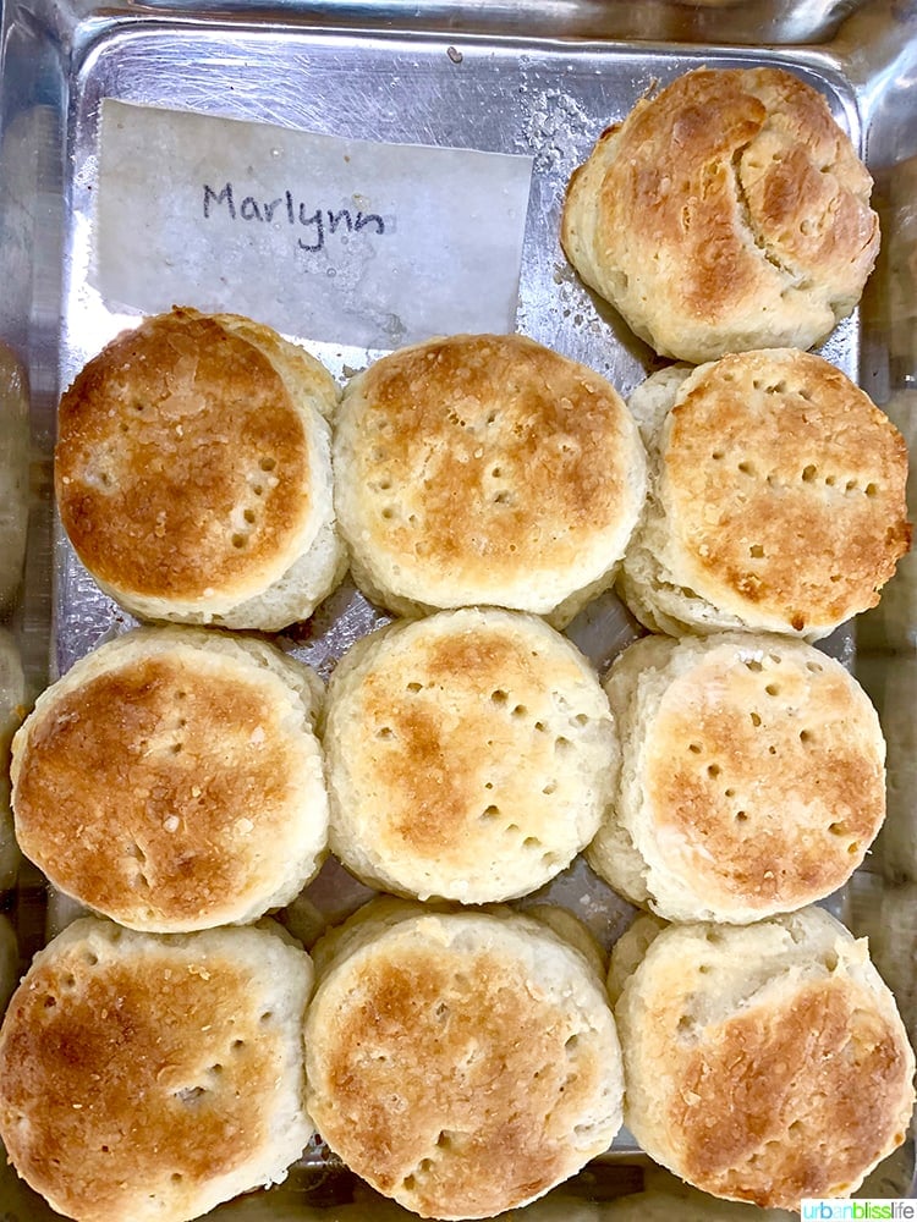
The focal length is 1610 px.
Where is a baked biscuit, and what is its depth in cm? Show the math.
Pixel: (202, 473)
Endpoints: (150, 319), (253, 627)
Apparent span = sqrt((253 - 150)^2 + (627 - 319)^2) = 325 px
Physical span ≈ 7.2 cm
Distance from the camera = focal length * physical span / apparent span = 1610 * 7.2 / 325 = 35.7 cm
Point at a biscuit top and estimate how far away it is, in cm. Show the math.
Pixel: (169, 783)
Endpoints: (15, 786), (320, 781)
Apparent span = sqrt((320 - 15)^2 + (786 - 781)^2) = 305 px
Physical span ≈ 6.7 cm
Distance from the camera = focal length * physical span / apparent span = 1610 * 6.7 / 305 = 35.4 cm
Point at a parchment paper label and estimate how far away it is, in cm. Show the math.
Pixel: (307, 227)
Endpoints: (98, 202), (520, 257)
Apparent span = sqrt((520 - 98)^2 + (257 - 202)^2) = 426 px
Physical span ≈ 10.7 cm
Distance from the camera = focal length * physical span / apparent span = 1610 * 10.7 / 426 = 40.4 cm
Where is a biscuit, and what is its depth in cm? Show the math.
Pixel: (725, 216)
Endpoints: (561, 226), (872, 209)
Apparent span = sqrt((872 - 561)^2 + (226 - 209)^2) = 311 px
Physical span ≈ 7.2 cm
Distance from the camera = focal length * physical span / apparent span = 1610 * 7.2 / 311 = 37.3 cm
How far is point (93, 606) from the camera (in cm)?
40.3
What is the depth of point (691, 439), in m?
0.364
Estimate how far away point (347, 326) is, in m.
0.406
